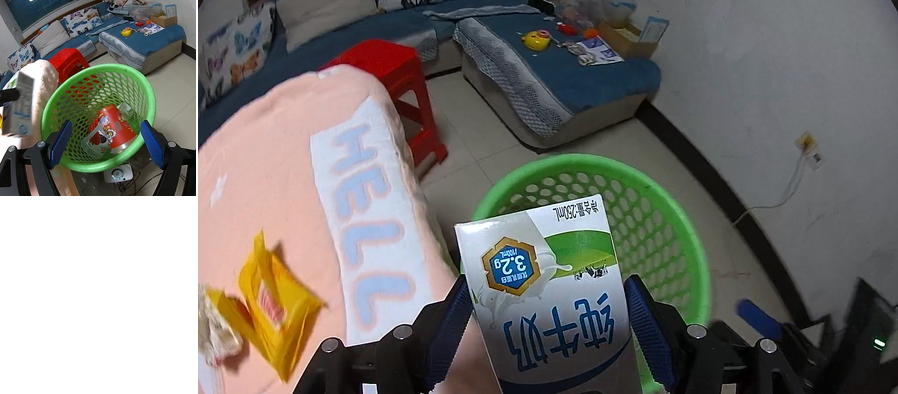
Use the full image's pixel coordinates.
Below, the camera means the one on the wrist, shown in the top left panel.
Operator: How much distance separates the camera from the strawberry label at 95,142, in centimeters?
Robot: ~31.6 cm.
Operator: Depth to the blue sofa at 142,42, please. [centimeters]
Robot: ~81.8 cm.
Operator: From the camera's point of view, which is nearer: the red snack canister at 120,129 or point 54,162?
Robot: Point 54,162.
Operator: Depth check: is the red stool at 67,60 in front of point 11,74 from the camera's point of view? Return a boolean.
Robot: True
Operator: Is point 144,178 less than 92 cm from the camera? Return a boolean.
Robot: True
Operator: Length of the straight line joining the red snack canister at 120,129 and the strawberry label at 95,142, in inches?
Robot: ~3.8 in.
